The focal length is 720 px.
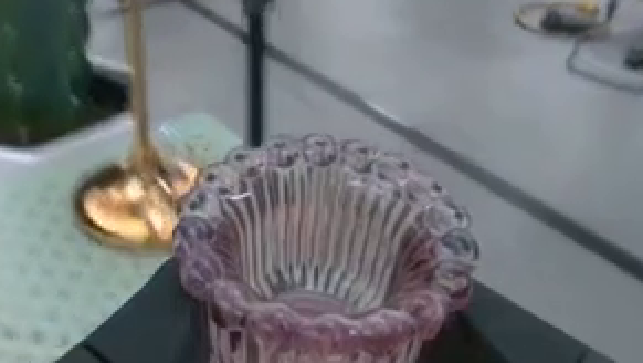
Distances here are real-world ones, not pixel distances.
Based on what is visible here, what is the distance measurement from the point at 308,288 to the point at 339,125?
7.112 feet

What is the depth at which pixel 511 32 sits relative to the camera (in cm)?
292.5

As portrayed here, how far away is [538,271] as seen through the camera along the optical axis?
1778 millimetres

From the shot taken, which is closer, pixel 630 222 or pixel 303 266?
pixel 303 266

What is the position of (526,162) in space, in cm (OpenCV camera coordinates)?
(58.3, -5.5, 215.6)

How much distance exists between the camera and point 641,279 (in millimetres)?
1771

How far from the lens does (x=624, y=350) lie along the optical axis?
159.1cm

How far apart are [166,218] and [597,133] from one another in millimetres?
2210

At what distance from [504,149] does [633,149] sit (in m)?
0.382

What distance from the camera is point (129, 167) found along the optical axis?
0.309 m

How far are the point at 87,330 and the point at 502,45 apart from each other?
8.922 feet

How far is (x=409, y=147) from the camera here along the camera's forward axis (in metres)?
2.195

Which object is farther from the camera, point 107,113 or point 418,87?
point 418,87

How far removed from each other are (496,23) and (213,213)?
3034mm

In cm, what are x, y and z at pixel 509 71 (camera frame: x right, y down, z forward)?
(65.3, -38.7, 262.7)

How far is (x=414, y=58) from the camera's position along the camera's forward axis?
268.2 cm

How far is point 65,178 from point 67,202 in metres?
0.021

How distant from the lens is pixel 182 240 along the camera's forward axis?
0.322 ft

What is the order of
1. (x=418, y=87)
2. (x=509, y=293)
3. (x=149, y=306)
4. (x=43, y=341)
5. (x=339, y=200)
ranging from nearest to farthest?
(x=149, y=306) → (x=339, y=200) → (x=43, y=341) → (x=509, y=293) → (x=418, y=87)

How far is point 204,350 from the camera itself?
90mm

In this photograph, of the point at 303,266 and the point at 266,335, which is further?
the point at 303,266

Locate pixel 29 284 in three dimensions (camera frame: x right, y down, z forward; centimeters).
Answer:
(-11.3, 4.0, 27.0)

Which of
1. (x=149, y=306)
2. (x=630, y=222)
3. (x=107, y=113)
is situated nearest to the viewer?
(x=149, y=306)
